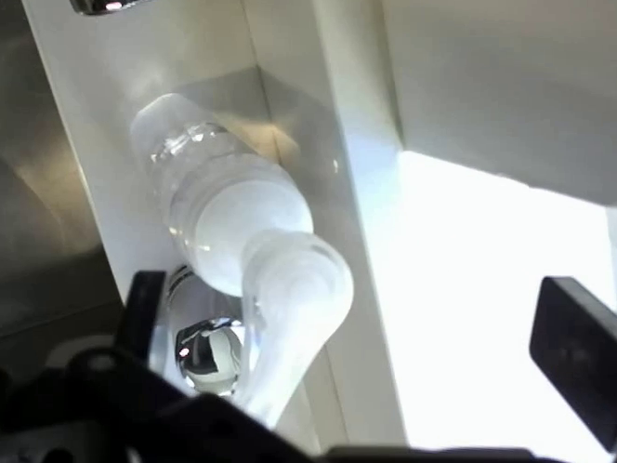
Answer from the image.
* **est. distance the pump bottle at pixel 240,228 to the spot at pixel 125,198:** 138 mm
